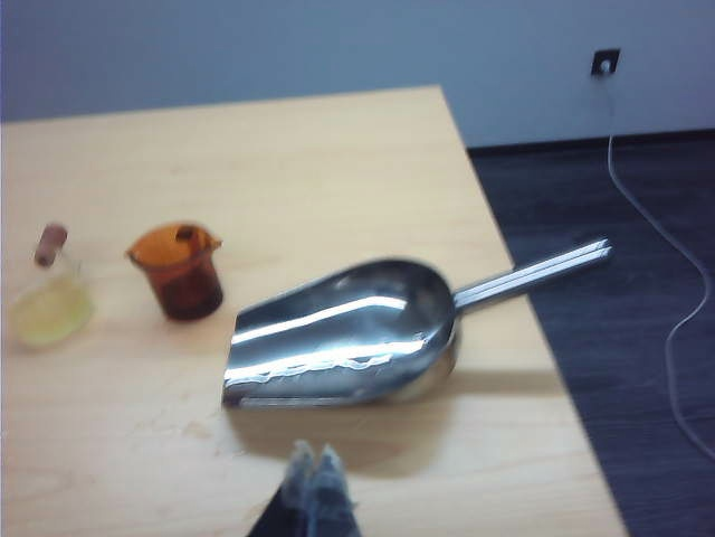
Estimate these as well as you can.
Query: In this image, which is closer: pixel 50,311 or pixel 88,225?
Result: Pixel 50,311
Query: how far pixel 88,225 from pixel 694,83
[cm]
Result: Around 222.2 cm
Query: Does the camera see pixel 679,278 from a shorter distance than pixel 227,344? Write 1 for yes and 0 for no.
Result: 0
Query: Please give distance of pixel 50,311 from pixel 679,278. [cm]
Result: Around 164.0 cm
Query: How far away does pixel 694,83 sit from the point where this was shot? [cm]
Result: Around 196.4 cm
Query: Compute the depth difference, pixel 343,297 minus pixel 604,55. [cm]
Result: Around -148.8 cm
